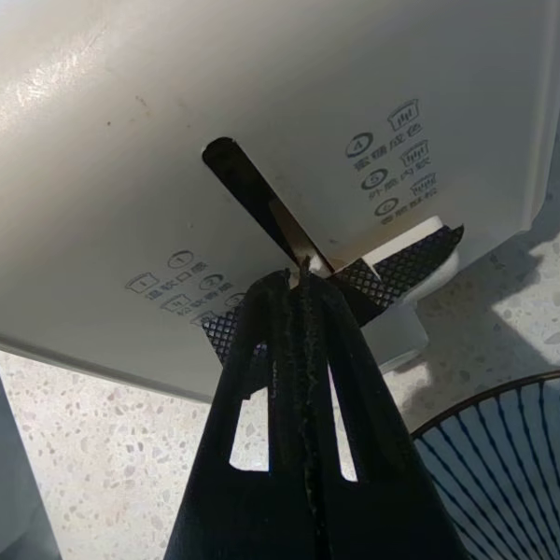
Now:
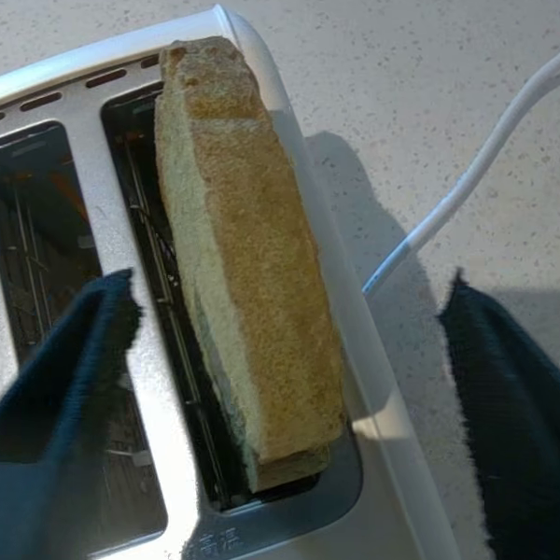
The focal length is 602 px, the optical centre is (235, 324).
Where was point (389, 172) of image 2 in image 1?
out of view
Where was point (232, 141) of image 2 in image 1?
moved
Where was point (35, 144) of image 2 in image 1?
out of view
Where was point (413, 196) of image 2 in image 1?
out of view
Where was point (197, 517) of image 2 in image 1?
out of view
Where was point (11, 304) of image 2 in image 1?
out of view
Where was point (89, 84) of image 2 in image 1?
out of view
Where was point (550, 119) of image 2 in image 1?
out of view
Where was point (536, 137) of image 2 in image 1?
out of view
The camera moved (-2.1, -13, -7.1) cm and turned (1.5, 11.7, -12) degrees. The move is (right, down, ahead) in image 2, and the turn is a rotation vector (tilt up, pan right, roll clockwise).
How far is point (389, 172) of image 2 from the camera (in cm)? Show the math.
Match in image 1: out of view, so can't triangulate
Estimated depth ~ 34.6 cm
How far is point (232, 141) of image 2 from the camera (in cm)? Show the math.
Match in image 1: it moved, so can't triangulate
Estimated depth ~ 10.4 cm
